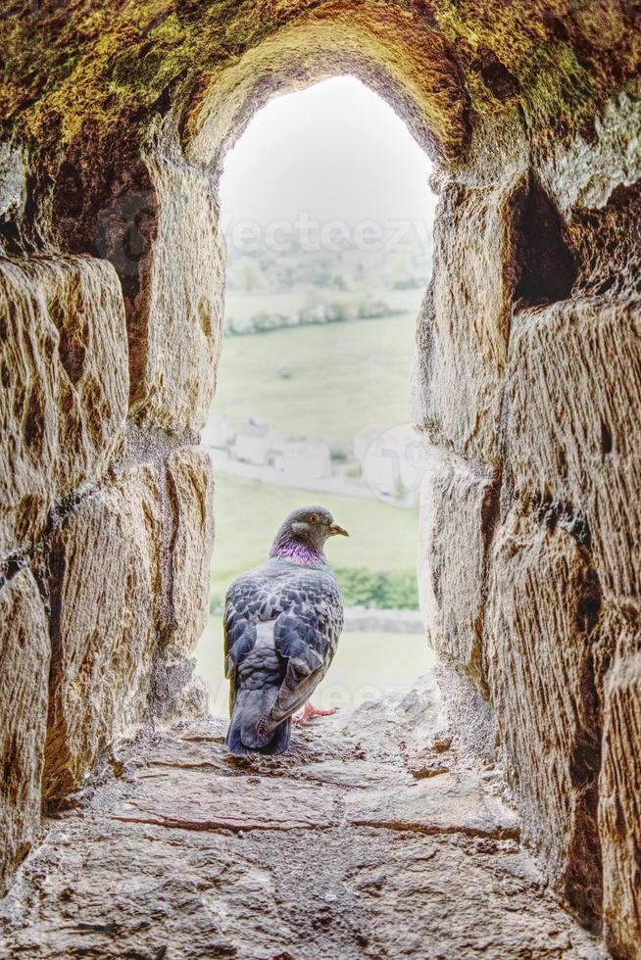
camera to the pigeon at column 281, row 634 longer than camera to the weathered stone block at column 549, row 696? Reply YES or NO.

YES

Which one's nearer, the spot at column 71, row 193 or the spot at column 621, row 132?

the spot at column 621, row 132

Tell me if the spot at column 75, row 210 is nearer to the camera than 80 centimeters. Reply YES or NO.

NO

how far away is the spot at column 129, row 167 from the camera in this shot

116.6 centimeters

Find the real distance, not the image one, between the spot at column 75, row 210 and the weathered stone block at column 549, row 696.

64.4 centimeters

